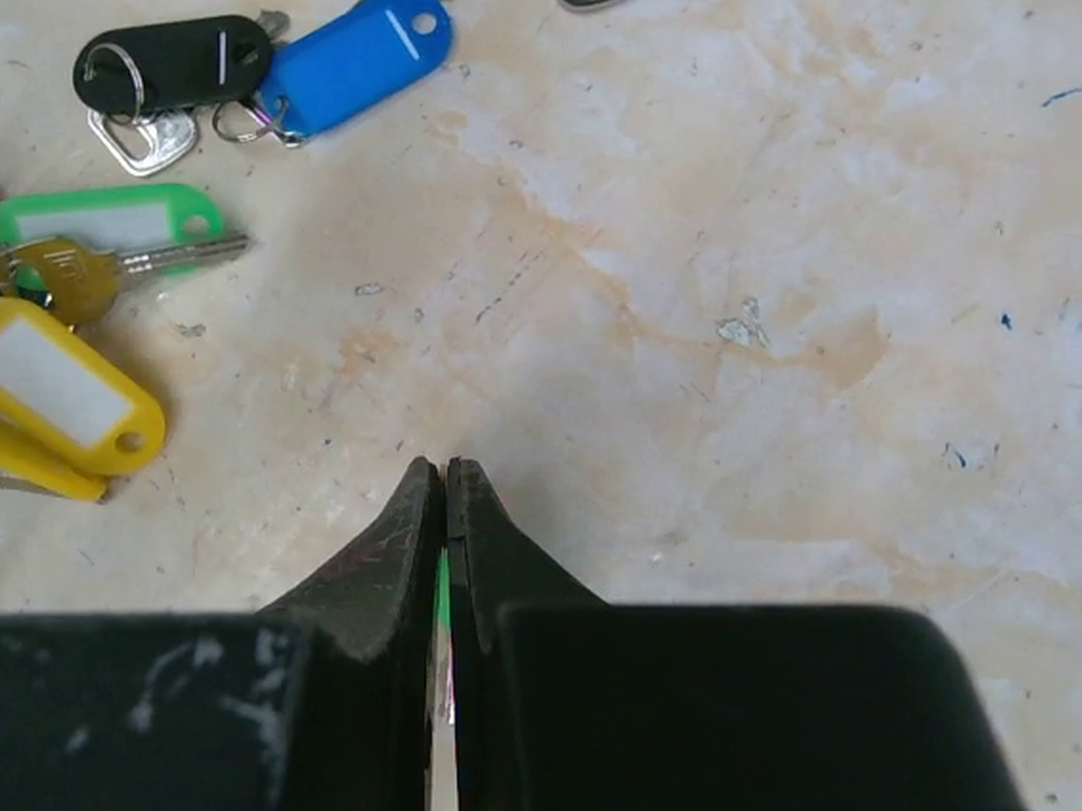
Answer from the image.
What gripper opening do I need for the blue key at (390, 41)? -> 0.022 meters
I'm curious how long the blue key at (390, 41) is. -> 0.048 meters
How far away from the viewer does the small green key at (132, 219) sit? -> 0.164 meters
